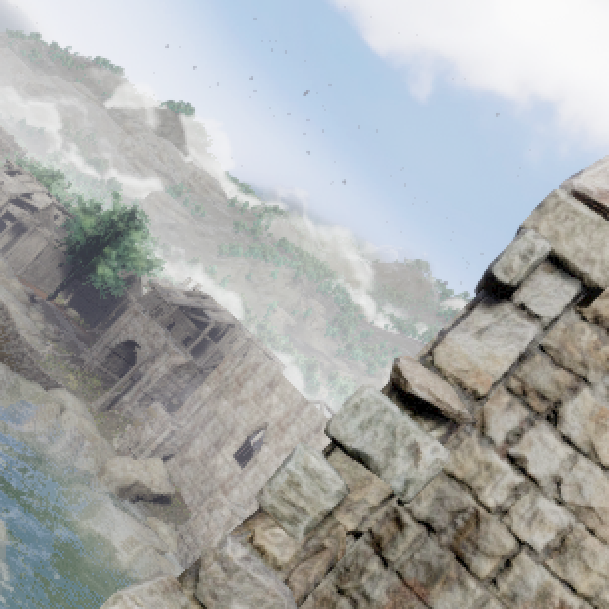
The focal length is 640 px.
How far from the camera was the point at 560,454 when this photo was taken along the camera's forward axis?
4998 millimetres

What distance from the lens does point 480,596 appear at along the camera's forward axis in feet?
15.7

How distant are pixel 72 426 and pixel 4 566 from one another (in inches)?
681

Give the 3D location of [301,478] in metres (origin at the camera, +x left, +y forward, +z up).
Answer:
(0.02, 3.05, -0.85)

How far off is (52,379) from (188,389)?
19.4 m

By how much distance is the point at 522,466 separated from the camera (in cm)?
500

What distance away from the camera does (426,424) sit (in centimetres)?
344

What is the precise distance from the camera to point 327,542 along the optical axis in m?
3.08

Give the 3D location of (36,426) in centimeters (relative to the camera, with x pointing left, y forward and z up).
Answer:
(1534, 3502, -705)

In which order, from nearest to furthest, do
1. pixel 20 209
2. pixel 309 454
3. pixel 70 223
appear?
pixel 309 454, pixel 70 223, pixel 20 209

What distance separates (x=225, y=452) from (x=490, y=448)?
35.1 metres

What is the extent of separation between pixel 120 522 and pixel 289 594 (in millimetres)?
30439

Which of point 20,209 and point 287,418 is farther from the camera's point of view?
point 20,209

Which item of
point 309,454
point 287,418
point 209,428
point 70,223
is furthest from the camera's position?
point 70,223

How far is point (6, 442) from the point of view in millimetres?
31317

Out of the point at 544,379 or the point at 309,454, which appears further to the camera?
the point at 544,379

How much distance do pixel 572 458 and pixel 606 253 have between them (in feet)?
6.34

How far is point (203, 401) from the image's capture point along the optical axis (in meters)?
41.4

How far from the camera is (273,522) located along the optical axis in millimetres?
3025

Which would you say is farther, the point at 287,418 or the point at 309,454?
the point at 287,418

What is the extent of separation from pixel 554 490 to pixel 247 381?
120 ft

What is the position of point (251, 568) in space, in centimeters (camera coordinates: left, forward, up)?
(22, 253, -107)

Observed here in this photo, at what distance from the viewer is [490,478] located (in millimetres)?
5009
